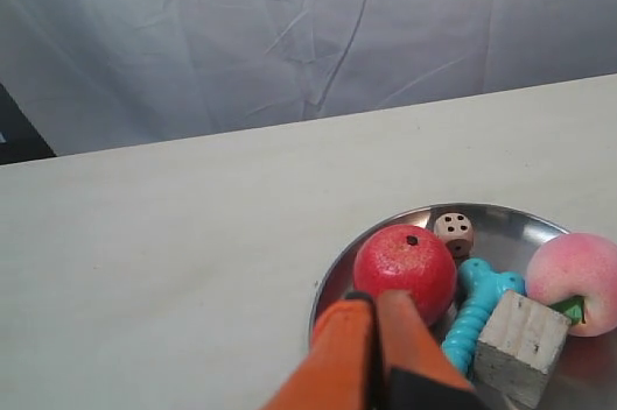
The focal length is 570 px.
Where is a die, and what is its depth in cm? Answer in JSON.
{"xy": [455, 230], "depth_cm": 50.6}
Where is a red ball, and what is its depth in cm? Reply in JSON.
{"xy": [402, 257], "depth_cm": 42.8}
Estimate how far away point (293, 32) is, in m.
0.78
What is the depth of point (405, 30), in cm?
81.8
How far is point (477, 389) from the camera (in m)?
0.43
